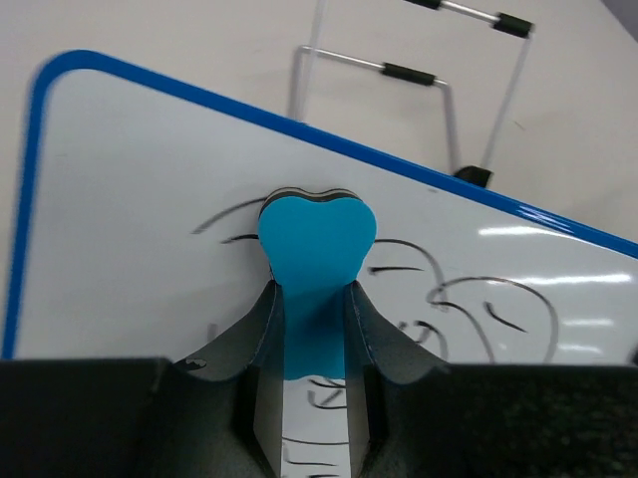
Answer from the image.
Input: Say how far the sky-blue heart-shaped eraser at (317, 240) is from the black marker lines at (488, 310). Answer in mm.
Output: 93
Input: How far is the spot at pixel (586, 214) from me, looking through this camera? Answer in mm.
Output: 370
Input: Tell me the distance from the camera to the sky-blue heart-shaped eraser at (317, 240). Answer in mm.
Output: 128
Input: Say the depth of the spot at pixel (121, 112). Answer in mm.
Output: 128
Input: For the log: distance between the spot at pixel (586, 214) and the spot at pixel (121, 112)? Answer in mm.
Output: 401
